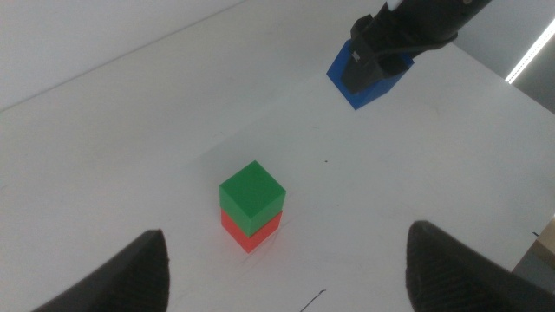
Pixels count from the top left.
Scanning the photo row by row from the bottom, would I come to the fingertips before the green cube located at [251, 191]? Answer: yes
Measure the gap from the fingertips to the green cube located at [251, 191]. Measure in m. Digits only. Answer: 0.283
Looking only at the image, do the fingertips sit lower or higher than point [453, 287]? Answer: higher
